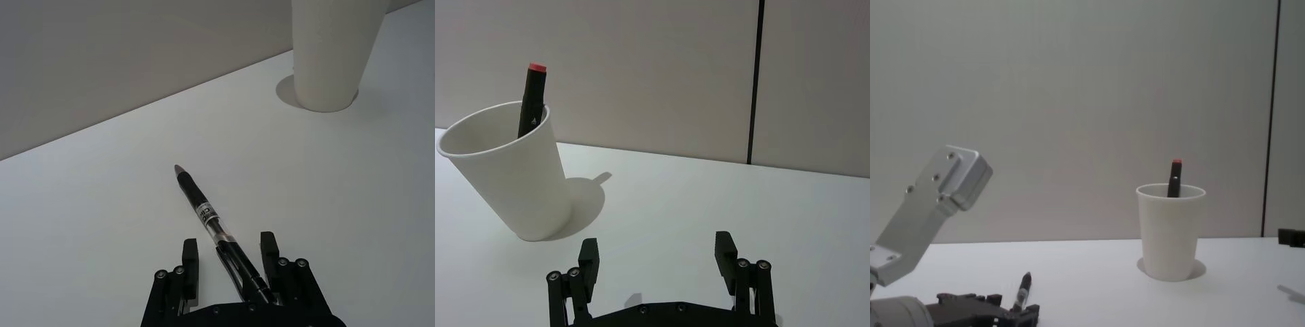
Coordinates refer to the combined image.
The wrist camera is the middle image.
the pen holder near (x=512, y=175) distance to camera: 22.9 centimetres
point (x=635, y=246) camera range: 27.9 centimetres
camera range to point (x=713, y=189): 31.4 centimetres
